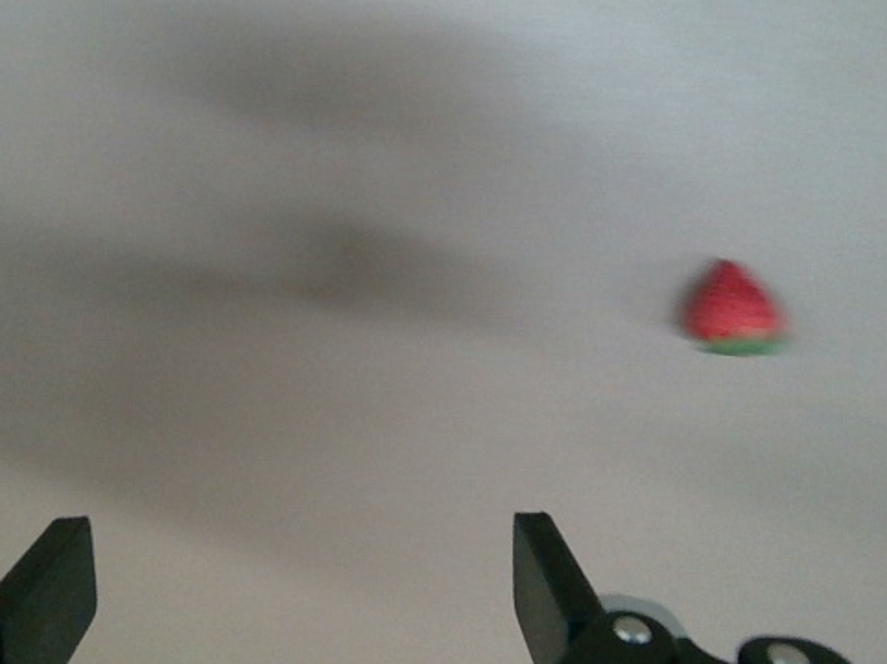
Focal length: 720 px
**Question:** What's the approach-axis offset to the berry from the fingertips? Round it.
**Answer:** 0.12 m

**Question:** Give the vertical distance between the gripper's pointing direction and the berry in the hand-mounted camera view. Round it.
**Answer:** Up by 0.03 m

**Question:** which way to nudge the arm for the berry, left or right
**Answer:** Right

